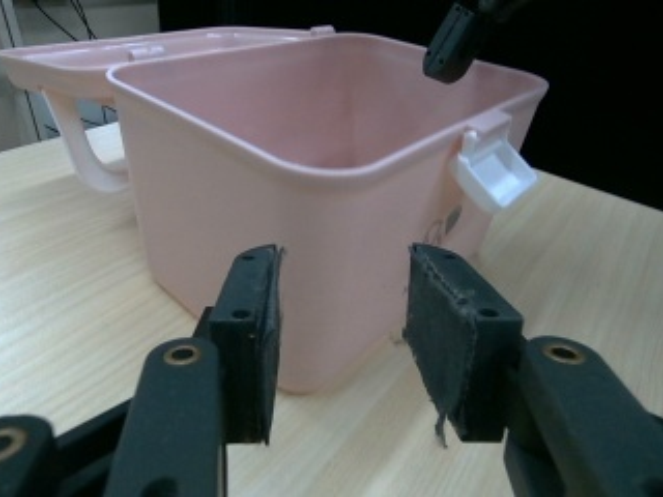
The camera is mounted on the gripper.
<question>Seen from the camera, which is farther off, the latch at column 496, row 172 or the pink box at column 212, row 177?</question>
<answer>Measured from the camera, the farther of the latch at column 496, row 172 and the pink box at column 212, row 177 is the latch.</answer>
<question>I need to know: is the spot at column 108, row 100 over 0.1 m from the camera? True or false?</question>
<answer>true</answer>
